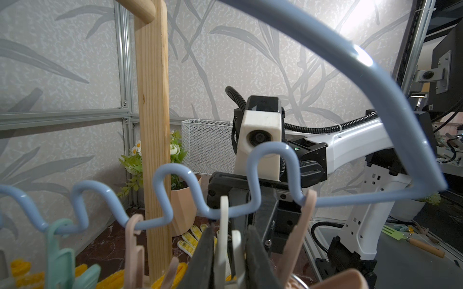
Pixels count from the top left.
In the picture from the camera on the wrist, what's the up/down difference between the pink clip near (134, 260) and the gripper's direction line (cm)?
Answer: Down: 1.0 cm.
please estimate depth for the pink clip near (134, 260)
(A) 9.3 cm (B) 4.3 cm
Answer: A
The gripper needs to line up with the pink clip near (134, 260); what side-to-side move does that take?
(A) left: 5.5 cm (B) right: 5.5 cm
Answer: A
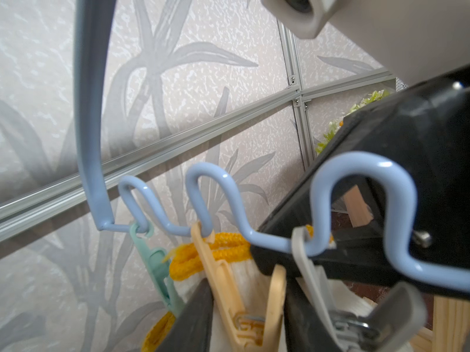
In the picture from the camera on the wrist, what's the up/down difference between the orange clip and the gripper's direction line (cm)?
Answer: Down: 0.8 cm.
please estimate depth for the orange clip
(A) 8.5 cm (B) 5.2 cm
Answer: A
